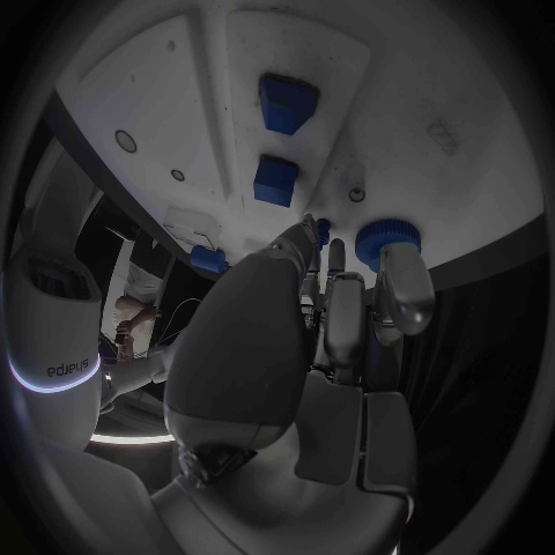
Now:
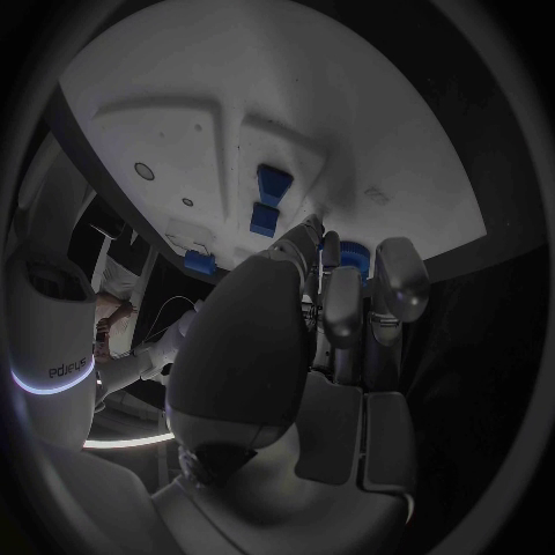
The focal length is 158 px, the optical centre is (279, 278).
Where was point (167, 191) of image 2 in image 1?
[153, 164]
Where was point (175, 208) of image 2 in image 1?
[168, 188]
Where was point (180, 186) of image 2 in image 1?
[165, 152]
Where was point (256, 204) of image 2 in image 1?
[262, 157]
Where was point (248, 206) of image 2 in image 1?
[251, 162]
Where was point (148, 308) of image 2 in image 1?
[167, 310]
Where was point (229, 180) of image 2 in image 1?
[224, 130]
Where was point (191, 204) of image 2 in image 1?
[182, 177]
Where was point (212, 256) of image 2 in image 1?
[220, 251]
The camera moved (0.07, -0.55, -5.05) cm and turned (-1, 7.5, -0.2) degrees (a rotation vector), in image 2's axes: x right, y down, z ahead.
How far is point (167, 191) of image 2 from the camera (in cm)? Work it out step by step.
Match in image 1: (153, 164)
Lens distortion: too large to triangulate
Estimated depth ≈ 12.5 cm
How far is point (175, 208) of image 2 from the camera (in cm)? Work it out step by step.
Match in image 1: (168, 188)
Lens distortion: too large to triangulate
Estimated depth ≈ 15.2 cm
